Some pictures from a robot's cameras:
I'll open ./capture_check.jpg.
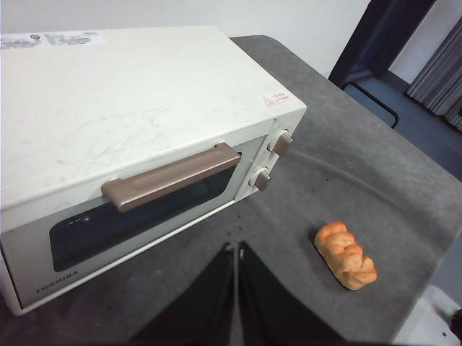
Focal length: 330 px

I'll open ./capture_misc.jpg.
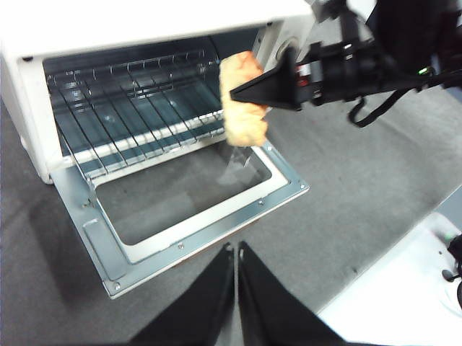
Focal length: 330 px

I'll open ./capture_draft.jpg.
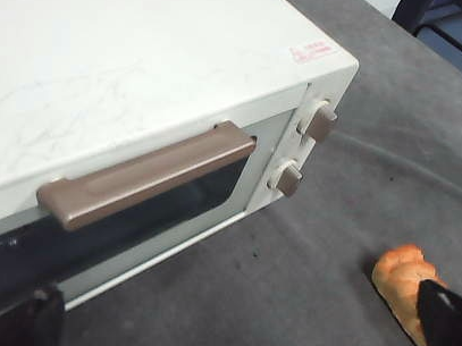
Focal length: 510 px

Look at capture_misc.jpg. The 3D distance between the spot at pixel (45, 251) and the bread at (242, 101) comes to twenty-seven centimetres.
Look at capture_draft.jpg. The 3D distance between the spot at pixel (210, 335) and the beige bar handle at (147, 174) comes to twenty-one centimetres.
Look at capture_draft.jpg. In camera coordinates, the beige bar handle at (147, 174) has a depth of twenty-nine centimetres.
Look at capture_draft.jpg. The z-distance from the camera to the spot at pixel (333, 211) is sixty centimetres.
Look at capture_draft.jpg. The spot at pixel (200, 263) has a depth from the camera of forty-nine centimetres.
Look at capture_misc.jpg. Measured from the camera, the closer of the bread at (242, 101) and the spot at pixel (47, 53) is the spot at pixel (47, 53).
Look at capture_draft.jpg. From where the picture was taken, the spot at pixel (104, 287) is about forty-two centimetres away.
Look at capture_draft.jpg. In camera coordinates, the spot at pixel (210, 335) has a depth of forty-four centimetres.
